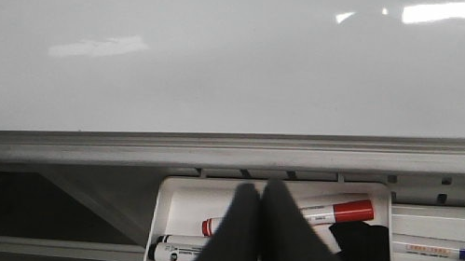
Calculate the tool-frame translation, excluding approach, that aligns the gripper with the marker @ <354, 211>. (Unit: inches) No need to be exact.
The gripper should go 3 inches right and 6 inches down.
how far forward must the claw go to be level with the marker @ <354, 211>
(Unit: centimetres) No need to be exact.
Roughly 21 centimetres.
